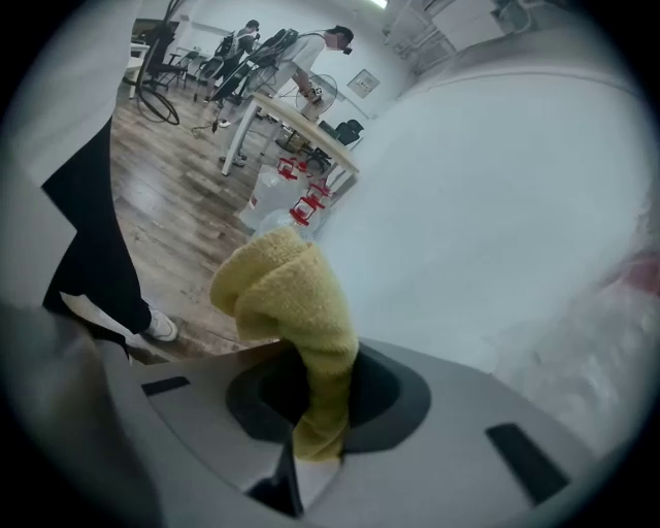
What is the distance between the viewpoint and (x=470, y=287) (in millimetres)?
265

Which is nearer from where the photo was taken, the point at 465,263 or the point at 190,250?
the point at 465,263

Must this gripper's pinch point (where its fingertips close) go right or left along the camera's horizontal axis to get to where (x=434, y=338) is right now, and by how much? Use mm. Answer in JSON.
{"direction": "right", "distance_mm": 216}

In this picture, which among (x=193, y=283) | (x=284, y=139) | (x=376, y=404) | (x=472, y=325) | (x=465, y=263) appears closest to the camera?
(x=376, y=404)

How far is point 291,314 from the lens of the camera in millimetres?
69

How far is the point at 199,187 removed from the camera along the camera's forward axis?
89.9cm

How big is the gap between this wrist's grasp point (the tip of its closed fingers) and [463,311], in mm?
309

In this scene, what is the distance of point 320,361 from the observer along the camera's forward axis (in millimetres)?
73

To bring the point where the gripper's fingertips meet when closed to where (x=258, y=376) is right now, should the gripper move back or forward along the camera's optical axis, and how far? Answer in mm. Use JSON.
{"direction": "back", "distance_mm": 52}

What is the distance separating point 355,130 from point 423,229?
2776 mm

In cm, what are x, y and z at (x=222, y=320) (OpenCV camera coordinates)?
(-55.0, 28.9, 65.8)

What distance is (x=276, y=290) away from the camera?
68 millimetres

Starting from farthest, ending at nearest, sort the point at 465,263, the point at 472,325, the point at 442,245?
1. the point at 442,245
2. the point at 465,263
3. the point at 472,325

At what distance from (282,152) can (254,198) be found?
1.886 metres

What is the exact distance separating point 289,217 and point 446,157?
762 mm

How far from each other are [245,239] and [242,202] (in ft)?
1.260

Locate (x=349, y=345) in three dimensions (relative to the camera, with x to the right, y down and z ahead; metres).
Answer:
(0.008, 0.043, 0.074)

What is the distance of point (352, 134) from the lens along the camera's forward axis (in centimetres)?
226.7

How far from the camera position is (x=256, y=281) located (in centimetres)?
7.1

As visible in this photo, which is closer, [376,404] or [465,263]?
[376,404]

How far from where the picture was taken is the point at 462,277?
0.288m

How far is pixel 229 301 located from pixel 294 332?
40 mm

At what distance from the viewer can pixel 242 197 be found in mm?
1159

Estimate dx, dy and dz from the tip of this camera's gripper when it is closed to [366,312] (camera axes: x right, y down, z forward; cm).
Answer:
(10.8, 10.1, 34.9)

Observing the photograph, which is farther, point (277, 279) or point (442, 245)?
point (442, 245)

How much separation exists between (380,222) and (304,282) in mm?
664

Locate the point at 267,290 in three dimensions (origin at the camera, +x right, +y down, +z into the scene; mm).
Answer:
(-30, 13, 68)
